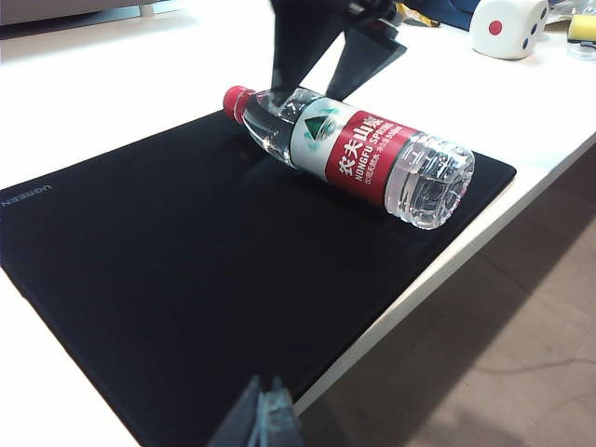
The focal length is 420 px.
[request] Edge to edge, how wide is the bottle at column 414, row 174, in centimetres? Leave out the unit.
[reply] 5.7
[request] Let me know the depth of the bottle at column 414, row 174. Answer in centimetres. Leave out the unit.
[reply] 28.6
